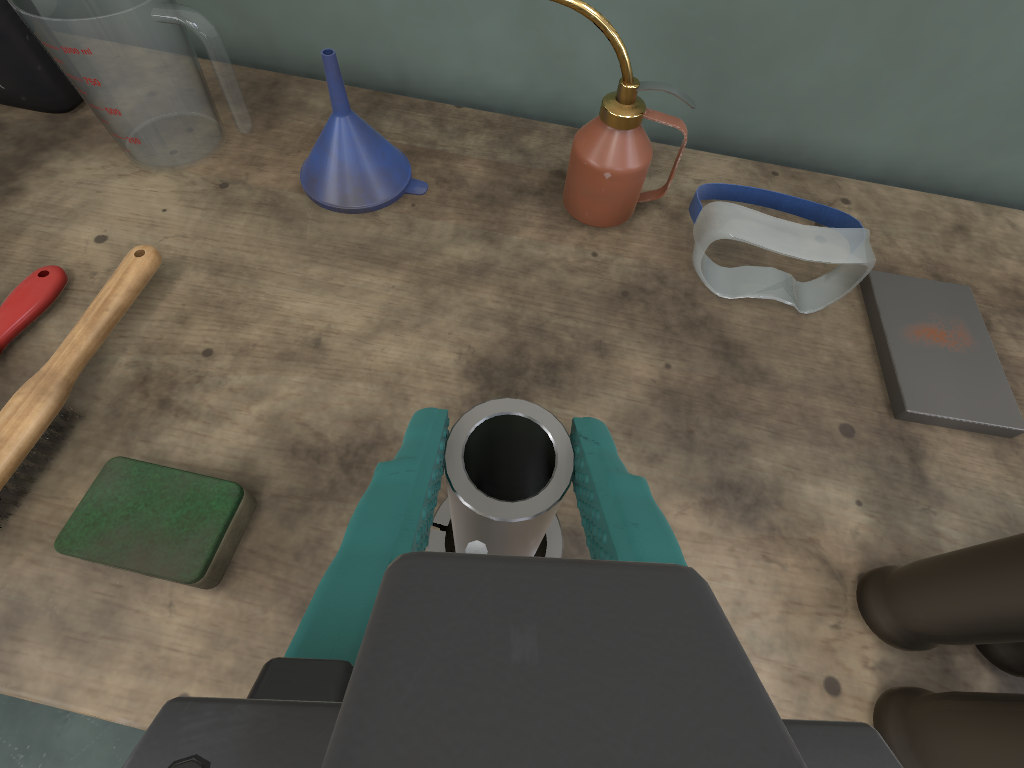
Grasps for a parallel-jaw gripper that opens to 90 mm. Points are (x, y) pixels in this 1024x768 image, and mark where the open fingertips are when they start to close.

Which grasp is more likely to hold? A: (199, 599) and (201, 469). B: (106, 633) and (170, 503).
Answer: A

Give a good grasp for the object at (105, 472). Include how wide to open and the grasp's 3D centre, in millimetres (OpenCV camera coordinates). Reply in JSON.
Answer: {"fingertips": [[133, 592], [203, 466]], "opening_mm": 87, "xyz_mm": [-231, 96, 341]}

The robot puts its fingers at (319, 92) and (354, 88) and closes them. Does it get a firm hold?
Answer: Yes

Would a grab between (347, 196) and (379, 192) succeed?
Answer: No

